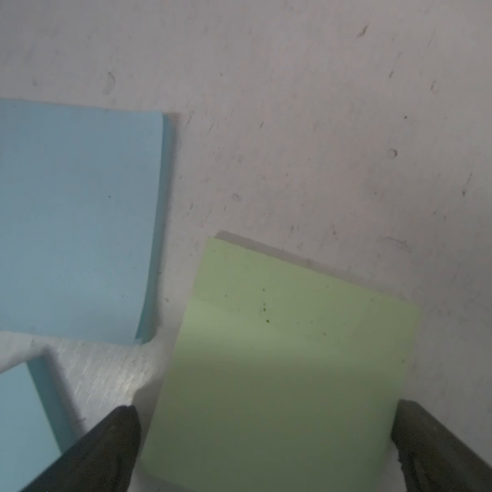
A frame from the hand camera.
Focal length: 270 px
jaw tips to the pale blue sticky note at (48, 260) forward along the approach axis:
2.6 centimetres
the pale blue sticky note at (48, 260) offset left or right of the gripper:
left: 7.4 centimetres
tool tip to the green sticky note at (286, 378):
1.7 centimetres
